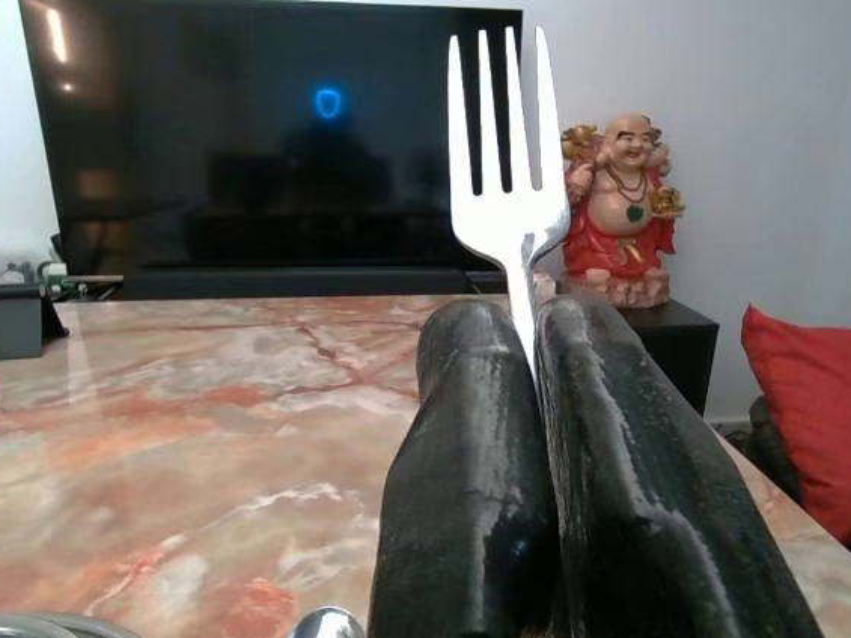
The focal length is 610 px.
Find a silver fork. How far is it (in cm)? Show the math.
Pixel: (512, 226)
Edge pixels: (452, 204), (565, 197)
Apparent size = √((565 − 452)² + (204 − 197)²) = 113 px
Real size ≈ 2.2 cm
Depth = focal length × real size ÷ apparent size = 610 × 2.2 ÷ 113 = 11.9 cm
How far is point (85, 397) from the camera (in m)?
0.58
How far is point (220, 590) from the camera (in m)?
0.33
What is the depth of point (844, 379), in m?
0.89
